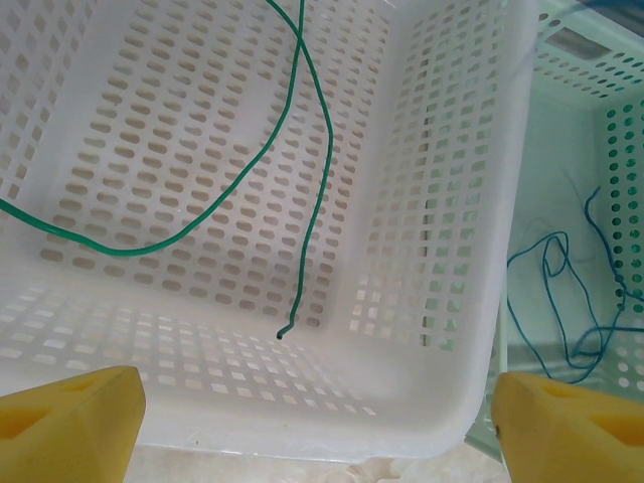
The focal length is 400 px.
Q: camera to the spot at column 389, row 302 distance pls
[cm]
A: 24.8 cm.
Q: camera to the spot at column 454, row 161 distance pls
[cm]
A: 24.2 cm.
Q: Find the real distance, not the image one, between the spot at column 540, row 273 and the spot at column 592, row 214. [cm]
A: 10.3 cm.
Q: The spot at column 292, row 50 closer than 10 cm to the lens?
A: No.
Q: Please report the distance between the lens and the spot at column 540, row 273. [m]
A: 0.380 m.
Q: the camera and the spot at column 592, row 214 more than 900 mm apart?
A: No.
